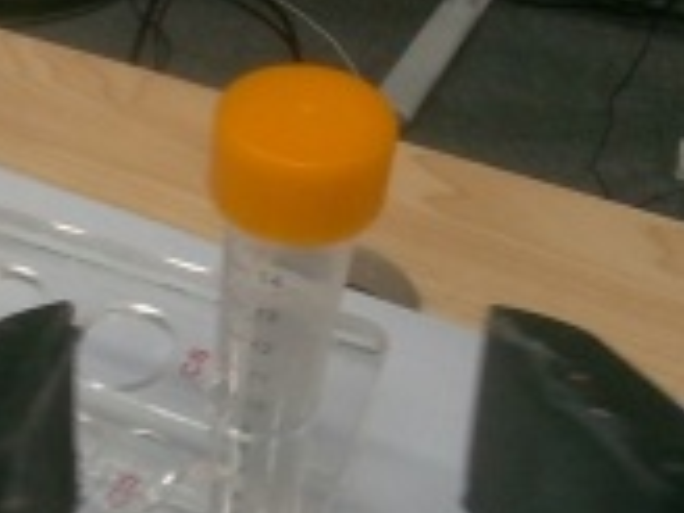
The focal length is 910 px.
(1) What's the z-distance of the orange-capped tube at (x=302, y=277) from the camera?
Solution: about 10.9 centimetres
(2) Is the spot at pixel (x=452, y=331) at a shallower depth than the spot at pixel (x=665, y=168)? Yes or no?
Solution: yes
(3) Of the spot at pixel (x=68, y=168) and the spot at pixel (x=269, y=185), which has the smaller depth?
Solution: the spot at pixel (x=269, y=185)
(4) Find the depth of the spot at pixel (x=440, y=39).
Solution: about 151.8 centimetres
